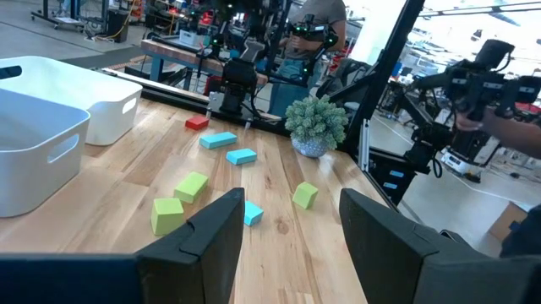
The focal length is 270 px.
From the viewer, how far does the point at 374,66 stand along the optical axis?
73.6cm

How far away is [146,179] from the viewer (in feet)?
1.331

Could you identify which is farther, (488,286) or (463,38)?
(463,38)

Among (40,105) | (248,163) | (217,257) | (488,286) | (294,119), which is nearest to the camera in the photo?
(488,286)

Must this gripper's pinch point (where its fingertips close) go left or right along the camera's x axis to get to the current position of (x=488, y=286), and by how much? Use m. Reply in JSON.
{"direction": "right", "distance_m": 0.026}

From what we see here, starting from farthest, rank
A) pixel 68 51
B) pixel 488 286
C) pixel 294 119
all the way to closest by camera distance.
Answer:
pixel 68 51 → pixel 294 119 → pixel 488 286

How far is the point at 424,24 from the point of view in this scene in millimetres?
4063

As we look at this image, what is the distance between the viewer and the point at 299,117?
0.642 m

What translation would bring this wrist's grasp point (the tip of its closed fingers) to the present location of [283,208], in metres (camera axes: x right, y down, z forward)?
(0.008, 0.069, 0.340)

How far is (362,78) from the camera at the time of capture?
747mm

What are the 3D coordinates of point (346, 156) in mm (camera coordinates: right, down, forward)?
(213, 6, 790)

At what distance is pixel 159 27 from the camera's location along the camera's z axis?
12.100ft

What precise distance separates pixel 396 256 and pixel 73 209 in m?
0.360

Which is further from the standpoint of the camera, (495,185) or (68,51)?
(495,185)

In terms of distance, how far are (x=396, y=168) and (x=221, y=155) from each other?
58.5 cm

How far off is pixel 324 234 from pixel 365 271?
346 mm

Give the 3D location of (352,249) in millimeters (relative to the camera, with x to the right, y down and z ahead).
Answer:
(28, 33, 95)

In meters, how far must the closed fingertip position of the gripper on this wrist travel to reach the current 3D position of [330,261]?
0.297

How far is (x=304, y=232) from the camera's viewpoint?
407 millimetres

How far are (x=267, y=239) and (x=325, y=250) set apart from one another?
0.283 ft

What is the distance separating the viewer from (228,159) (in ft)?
1.777

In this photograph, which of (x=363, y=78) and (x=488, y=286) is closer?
(x=488, y=286)

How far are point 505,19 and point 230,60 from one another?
468.2 cm

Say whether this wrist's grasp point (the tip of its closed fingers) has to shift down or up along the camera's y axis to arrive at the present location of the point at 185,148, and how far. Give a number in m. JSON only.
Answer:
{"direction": "up", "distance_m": 0.032}

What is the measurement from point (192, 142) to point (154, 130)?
81mm

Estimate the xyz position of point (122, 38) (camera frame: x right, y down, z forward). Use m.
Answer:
(-2.626, -2.036, 4.745)

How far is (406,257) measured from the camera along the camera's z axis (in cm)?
6.6
